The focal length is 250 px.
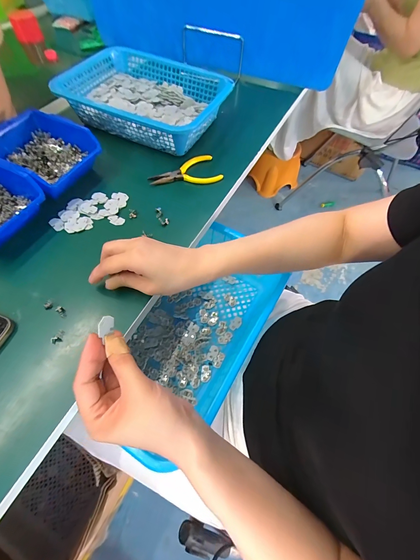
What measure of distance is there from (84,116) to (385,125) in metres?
1.140

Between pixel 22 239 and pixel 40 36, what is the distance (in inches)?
31.13

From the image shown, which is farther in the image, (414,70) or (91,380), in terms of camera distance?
(414,70)

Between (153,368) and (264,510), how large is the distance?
0.246 metres

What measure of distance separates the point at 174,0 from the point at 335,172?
1.385 m

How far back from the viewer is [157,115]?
19.53 inches

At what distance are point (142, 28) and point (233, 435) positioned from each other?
0.972 meters

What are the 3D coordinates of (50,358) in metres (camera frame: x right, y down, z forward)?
(-0.180, 0.089, 0.283)

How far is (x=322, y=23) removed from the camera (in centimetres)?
60.1

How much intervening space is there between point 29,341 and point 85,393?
0.124 meters

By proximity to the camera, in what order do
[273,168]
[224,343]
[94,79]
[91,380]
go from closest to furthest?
[91,380] < [224,343] < [94,79] < [273,168]

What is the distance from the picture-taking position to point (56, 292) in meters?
0.319

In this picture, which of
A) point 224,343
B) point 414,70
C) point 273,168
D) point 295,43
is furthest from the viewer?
point 273,168

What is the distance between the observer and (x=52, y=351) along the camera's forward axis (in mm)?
286

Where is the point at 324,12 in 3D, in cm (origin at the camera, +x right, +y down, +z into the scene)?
(25.8, -60.4, 56.9)

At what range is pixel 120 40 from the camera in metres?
0.711

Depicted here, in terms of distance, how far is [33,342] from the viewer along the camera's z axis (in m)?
0.286

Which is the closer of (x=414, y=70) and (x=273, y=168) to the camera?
(x=414, y=70)

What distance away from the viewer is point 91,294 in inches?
12.69

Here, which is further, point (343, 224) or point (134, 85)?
point (134, 85)

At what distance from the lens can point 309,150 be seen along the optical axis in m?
1.549

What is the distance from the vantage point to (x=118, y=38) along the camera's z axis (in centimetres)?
70.6

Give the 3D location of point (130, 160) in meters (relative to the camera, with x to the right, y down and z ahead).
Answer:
(-0.174, -0.261, 0.550)
